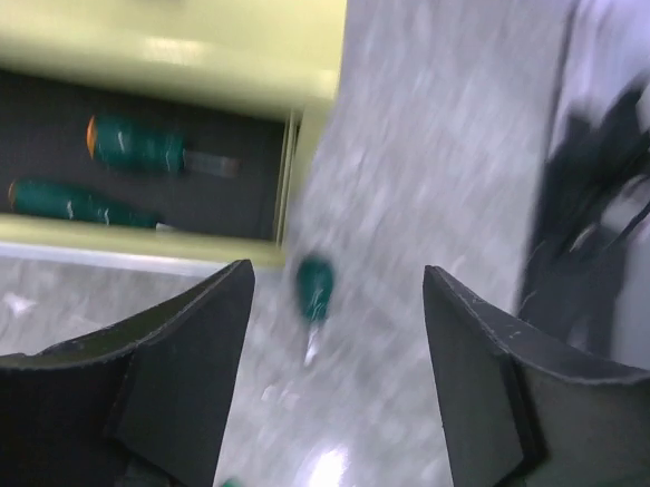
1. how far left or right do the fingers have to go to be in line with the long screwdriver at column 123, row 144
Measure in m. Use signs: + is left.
+0.154
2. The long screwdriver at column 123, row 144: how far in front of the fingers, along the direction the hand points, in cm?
14.5
